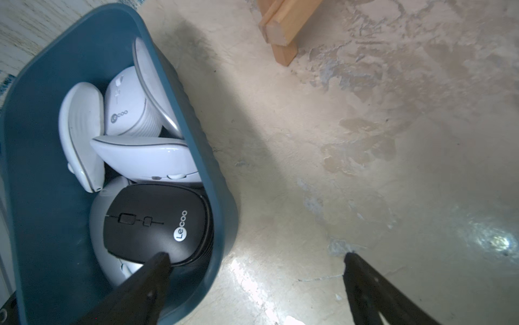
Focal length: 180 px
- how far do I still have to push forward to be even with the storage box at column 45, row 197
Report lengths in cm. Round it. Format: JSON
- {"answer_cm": 7}
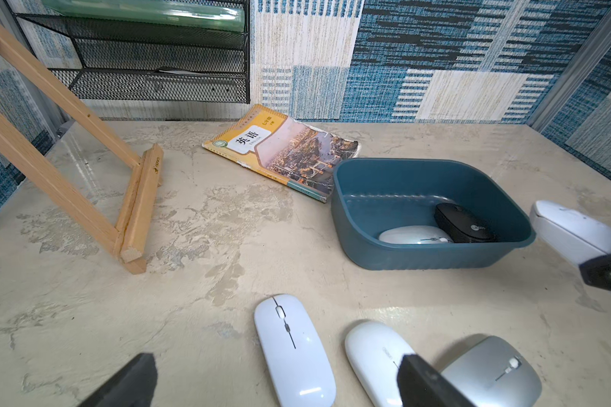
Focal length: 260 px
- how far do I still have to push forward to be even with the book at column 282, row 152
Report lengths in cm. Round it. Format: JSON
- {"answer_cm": 42}
